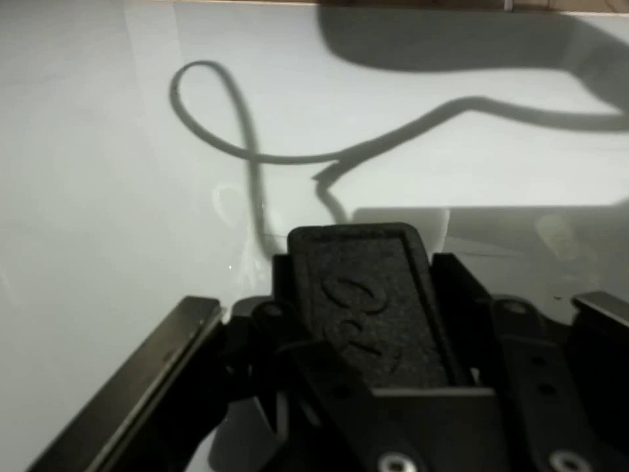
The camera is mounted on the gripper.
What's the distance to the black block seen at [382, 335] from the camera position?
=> about 14.5 centimeters
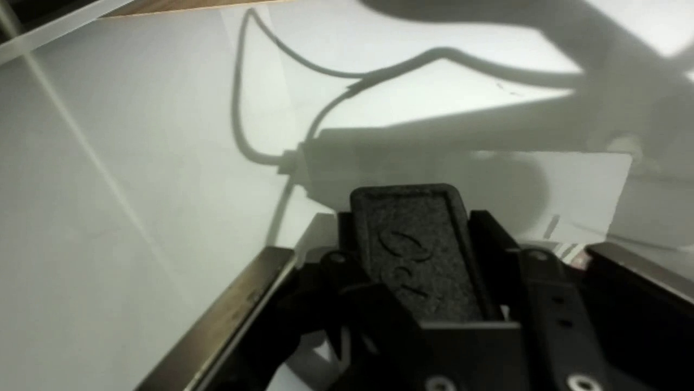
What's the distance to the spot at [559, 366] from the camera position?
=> about 7.4 centimeters
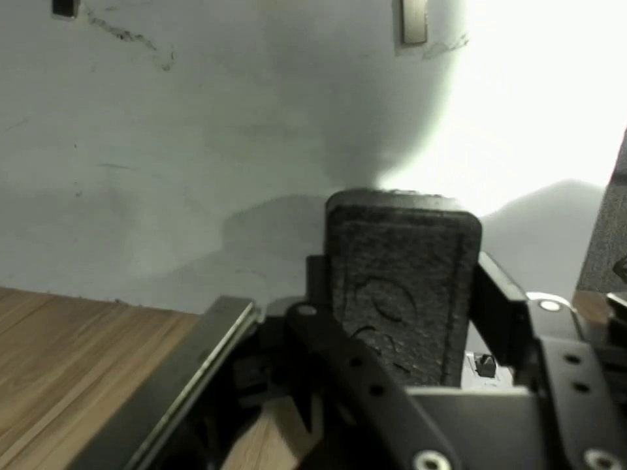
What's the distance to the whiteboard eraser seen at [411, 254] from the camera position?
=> about 15.7 centimeters
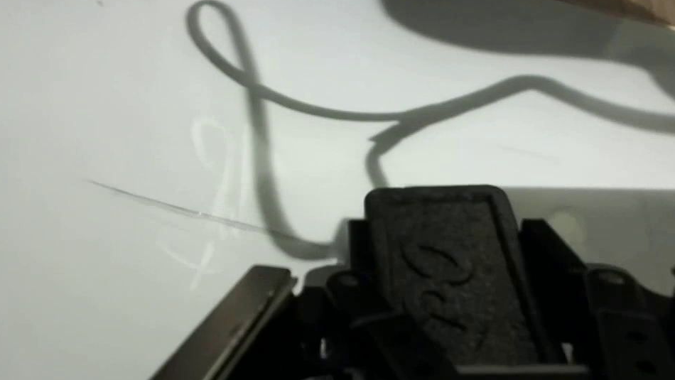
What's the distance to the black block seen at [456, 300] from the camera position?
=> about 13.7 centimeters
